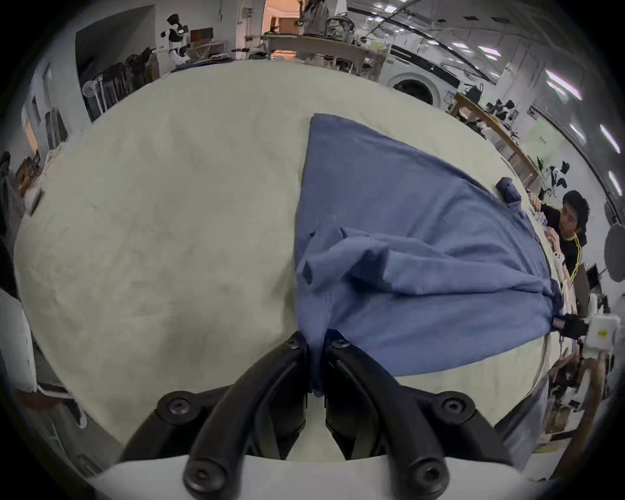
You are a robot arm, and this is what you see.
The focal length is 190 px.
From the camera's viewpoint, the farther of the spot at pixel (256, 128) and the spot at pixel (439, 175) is the spot at pixel (439, 175).
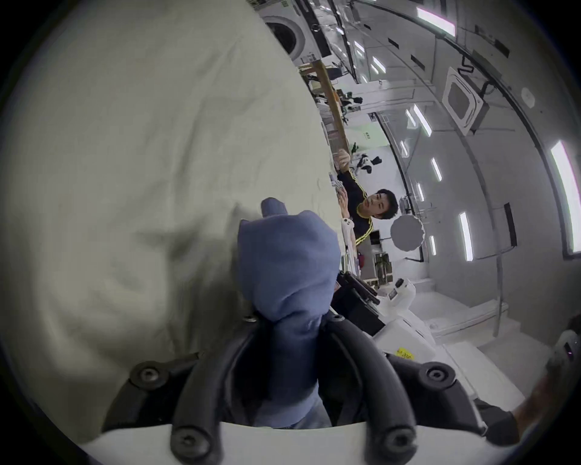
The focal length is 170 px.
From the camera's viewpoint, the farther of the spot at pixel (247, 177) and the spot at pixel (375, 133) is the spot at pixel (375, 133).
